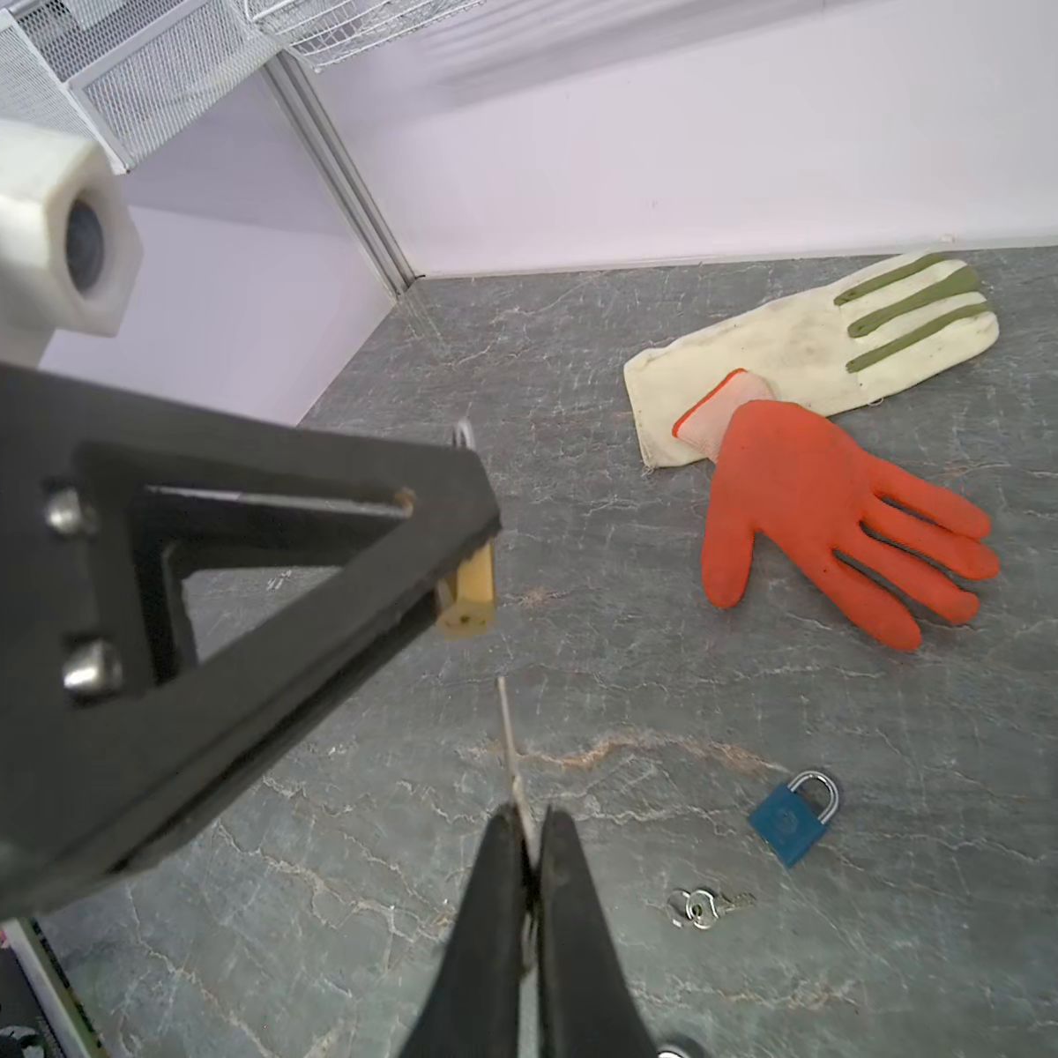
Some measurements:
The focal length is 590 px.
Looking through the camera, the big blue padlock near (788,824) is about 277mm away.
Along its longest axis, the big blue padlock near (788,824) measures 44mm.
